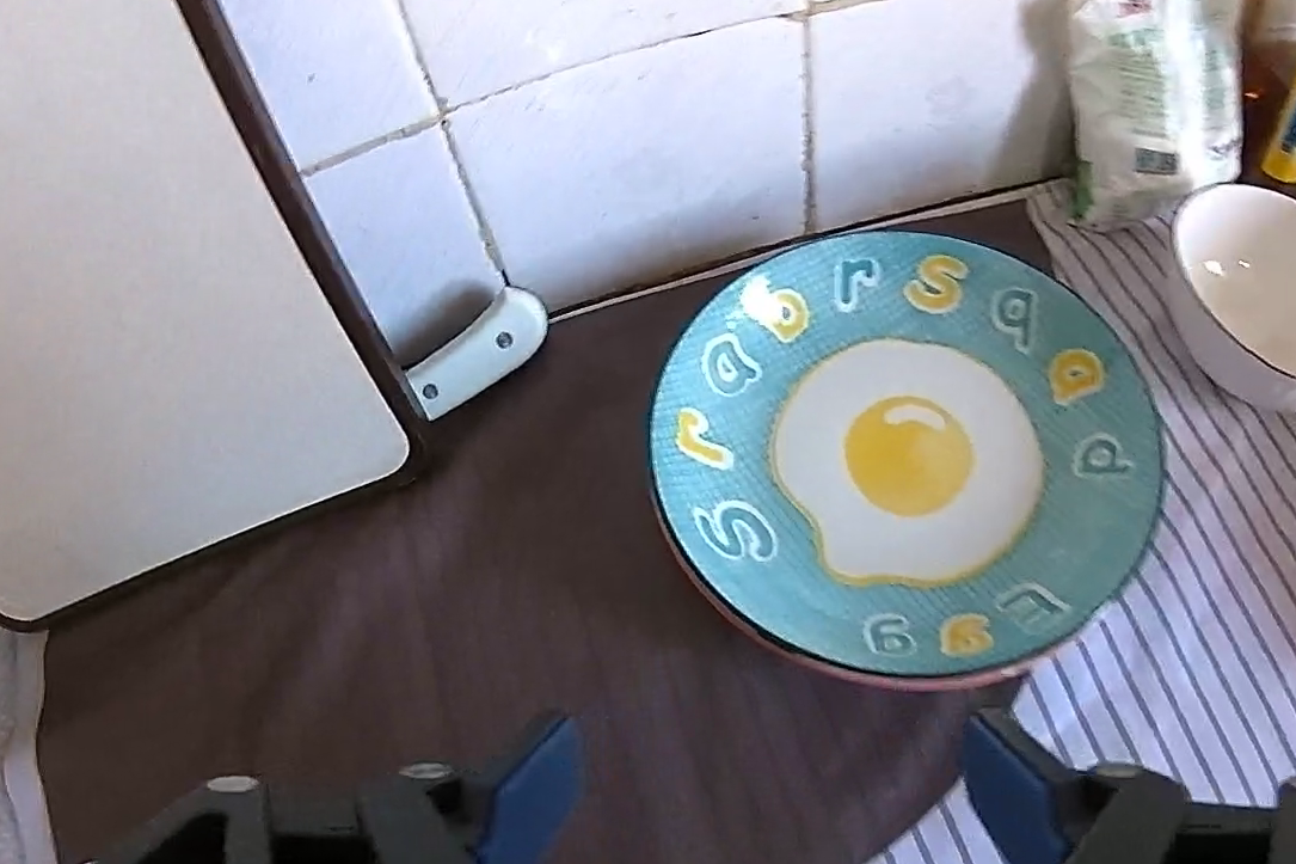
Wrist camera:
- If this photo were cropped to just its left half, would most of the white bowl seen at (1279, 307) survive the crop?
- No.
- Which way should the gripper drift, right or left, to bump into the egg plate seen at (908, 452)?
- Right.
